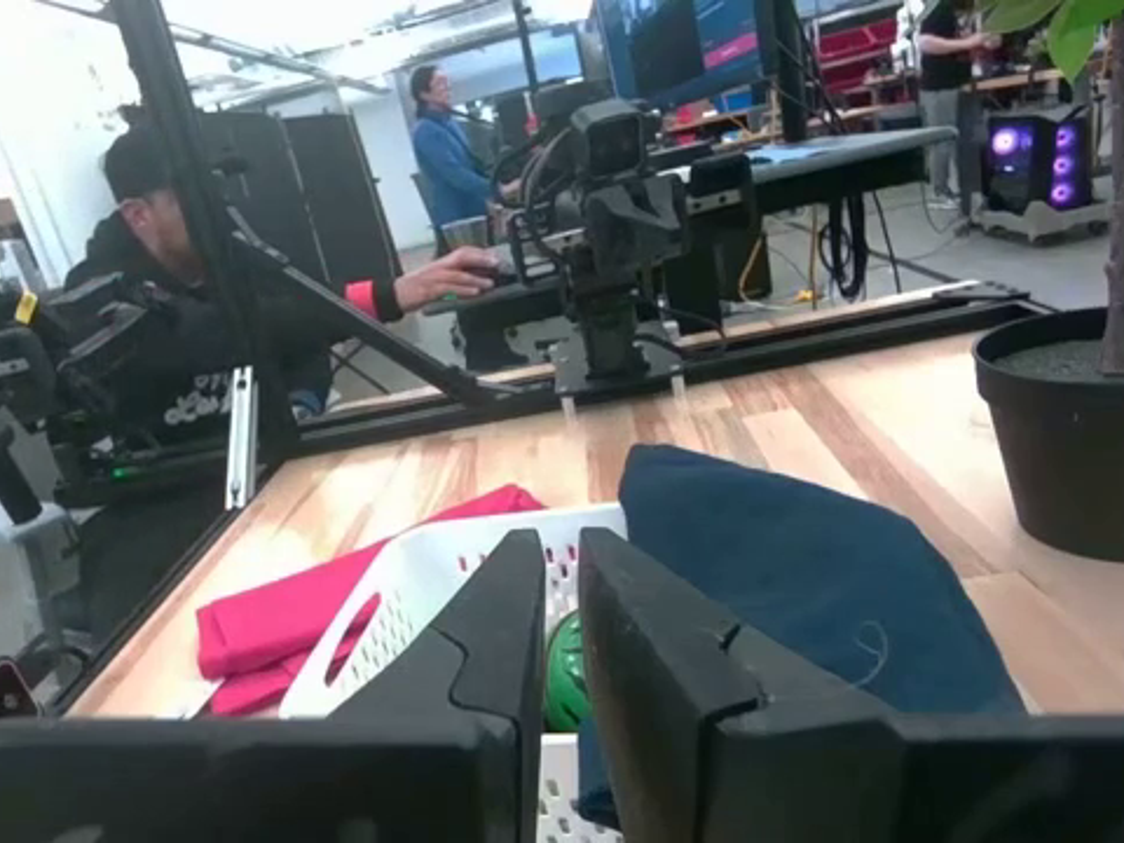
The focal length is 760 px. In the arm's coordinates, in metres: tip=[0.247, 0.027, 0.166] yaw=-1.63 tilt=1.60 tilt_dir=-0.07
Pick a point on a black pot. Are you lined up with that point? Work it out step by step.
Black pot: at (1118, 448)
Going straight down, the gripper lands: below the picture
Offset right in the picture ~ 0.260 m
Offset up in the picture ~ 0.223 m
Picture right, in the arm's axes = (cos(yaw), sin(yaw)) = (cos(-1.63), sin(-1.63)) = (-0.059, -0.998)
Picture up, in the arm's axes = (-sin(yaw), cos(yaw)) = (0.998, -0.059)
Move = offset right * picture right + offset up * picture up = 0.260 * (-0.059, -0.998) + 0.223 * (0.998, -0.059) = (0.207, -0.273) m
New position = tip + move = (0.247, 0.027) + (0.207, -0.273) = (0.454, -0.246) m
Length of the move = sqrt(0.207**2 + (-0.273)**2) = 0.343 m
Lined up (within 0.02 m)? 0.343 >= 0.02, so no
